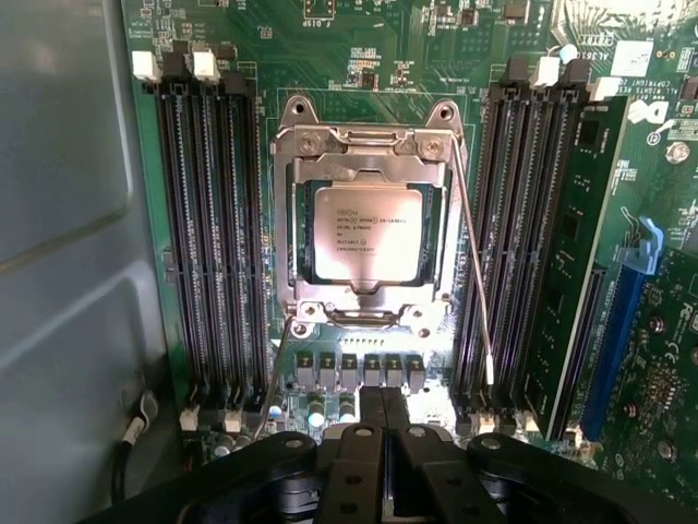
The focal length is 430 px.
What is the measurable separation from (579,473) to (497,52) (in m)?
0.140

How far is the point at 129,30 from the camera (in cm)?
15.5

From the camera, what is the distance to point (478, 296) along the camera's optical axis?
187mm

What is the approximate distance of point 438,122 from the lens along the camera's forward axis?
164 millimetres

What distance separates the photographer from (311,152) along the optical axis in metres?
0.163

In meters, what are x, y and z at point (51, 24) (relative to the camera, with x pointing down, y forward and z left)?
(-0.070, 0.123, 0.086)

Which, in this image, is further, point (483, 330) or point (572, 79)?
point (483, 330)

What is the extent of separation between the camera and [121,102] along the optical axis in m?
0.158

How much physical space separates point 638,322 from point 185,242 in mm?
194

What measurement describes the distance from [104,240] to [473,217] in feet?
0.466

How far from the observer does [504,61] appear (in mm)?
157

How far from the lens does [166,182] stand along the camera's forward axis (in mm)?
171

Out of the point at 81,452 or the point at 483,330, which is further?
the point at 483,330

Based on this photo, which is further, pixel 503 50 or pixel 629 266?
pixel 629 266

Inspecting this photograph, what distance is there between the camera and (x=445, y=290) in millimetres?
188

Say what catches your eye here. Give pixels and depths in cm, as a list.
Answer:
- motherboard [360, 66]: 15.9 cm

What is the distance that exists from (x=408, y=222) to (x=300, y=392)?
0.100m

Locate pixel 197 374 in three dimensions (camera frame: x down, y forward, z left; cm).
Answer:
(5.1, 20.3, 7.1)
